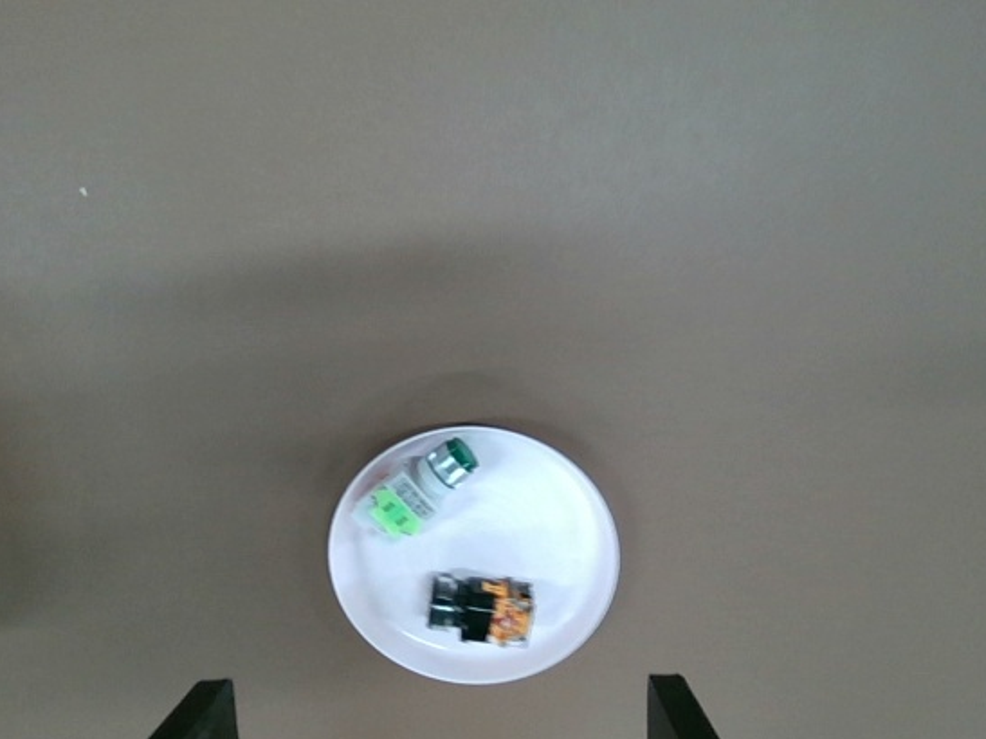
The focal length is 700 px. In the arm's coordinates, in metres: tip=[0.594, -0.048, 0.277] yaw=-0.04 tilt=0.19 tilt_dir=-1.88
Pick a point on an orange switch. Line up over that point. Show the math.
Orange switch: pixel (483, 610)
Going straight down, the gripper lands at: (487, 396)
Gap right in the picture ≈ -0.004 m
Gap up in the picture ≈ -0.133 m
Picture right, in the arm's axes = (cos(yaw), sin(yaw)) = (cos(-0.04), sin(-0.04)) = (0.999, -0.040)
Picture up, in the arm's axes = (-sin(yaw), cos(yaw)) = (0.040, 0.999)
Move = gap right × picture right + gap up × picture up = -0.004 × (0.999, -0.040) + (-0.133) × (0.040, 0.999) = (-0.009, -0.133) m
New position = tip + move = (0.594, -0.048) + (-0.009, -0.133) = (0.585, -0.181) m
Distance to move = √((-0.009)² + (-0.133)²) = 0.133 m
Lined up to begin with (within 0.02 m)? 0.133 ≥ 0.02, so no
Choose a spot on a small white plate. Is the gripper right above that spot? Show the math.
Small white plate: pixel (572, 543)
Going straight down, the gripper lands at: (487, 396)
Gap right in the picture ≈ 0.054 m
Gap up in the picture ≈ -0.099 m
Picture right, in the arm's axes = (cos(yaw), sin(yaw)) = (cos(-0.04), sin(-0.04)) = (0.999, -0.040)
Picture up, in the arm's axes = (-sin(yaw), cos(yaw)) = (0.040, 0.999)
Move = gap right × picture right + gap up × picture up = 0.054 × (0.999, -0.040) + (-0.099) × (0.040, 0.999) = (0.050, -0.101) m
New position = tip + move = (0.594, -0.048) + (0.050, -0.101) = (0.644, -0.149) m
Distance to move = √(0.050² + (-0.101)²) = 0.113 m
Lined up (within 0.02 m)? 0.113 ≥ 0.02, so no
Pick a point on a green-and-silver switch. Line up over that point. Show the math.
Green-and-silver switch: pixel (411, 491)
Going straight down, the gripper lands at: (487, 396)
Gap right in the picture ≈ -0.045 m
Gap up in the picture ≈ -0.051 m
Picture right, in the arm's axes = (cos(yaw), sin(yaw)) = (cos(-0.04), sin(-0.04)) = (0.999, -0.040)
Picture up, in the arm's axes = (-sin(yaw), cos(yaw)) = (0.040, 0.999)
Move = gap right × picture right + gap up × picture up = -0.045 × (0.999, -0.040) + (-0.051) × (0.040, 0.999) = (-0.047, -0.049) m
New position = tip + move = (0.594, -0.048) + (-0.047, -0.049) = (0.547, -0.097) m
Distance to move = √((-0.047)² + (-0.049)²) = 0.068 m
Lined up to begin with (within 0.02 m)? 0.068 ≥ 0.02, so no
